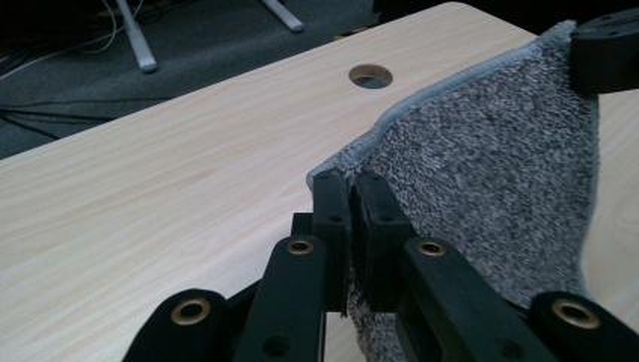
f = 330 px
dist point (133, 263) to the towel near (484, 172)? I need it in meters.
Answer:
0.227 meters
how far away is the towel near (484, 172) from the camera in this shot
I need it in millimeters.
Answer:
128 millimeters
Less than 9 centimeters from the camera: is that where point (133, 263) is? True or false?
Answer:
false
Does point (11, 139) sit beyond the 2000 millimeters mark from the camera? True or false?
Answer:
false
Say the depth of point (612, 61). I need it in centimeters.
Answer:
12.3 centimeters
